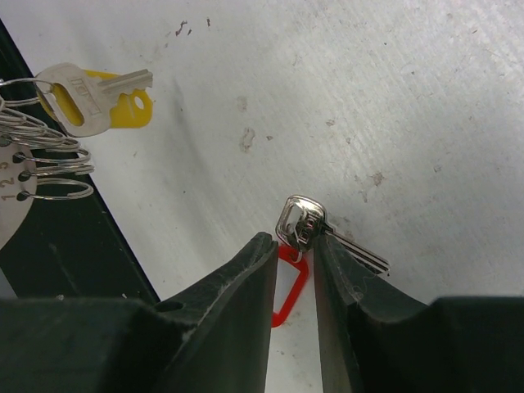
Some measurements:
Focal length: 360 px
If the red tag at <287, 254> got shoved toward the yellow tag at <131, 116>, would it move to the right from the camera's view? no
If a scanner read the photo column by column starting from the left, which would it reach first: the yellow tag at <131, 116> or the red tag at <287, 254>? the yellow tag
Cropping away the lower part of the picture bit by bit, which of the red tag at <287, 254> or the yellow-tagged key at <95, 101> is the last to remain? the yellow-tagged key
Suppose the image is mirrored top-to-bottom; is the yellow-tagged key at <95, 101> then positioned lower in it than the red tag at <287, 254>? yes
